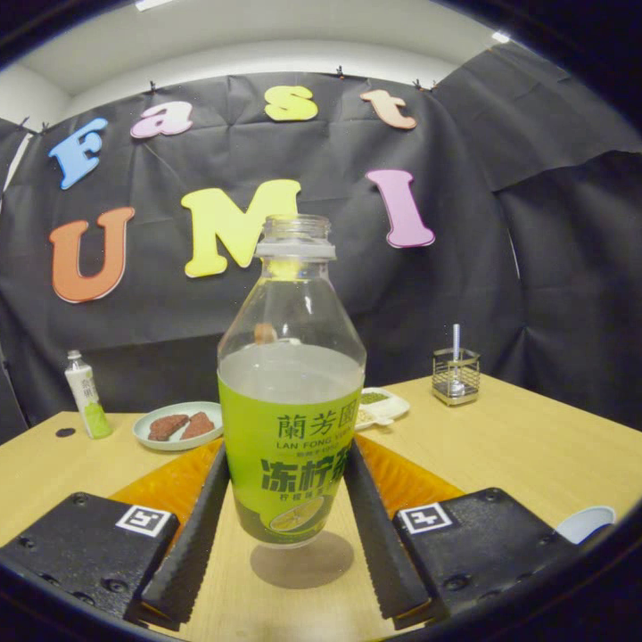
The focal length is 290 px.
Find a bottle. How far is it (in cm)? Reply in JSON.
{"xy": [290, 350], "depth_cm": 10.6}
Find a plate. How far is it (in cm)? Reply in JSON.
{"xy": [194, 407], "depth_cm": 59.5}
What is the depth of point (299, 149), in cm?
70.3
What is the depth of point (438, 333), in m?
0.714
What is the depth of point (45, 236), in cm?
63.9
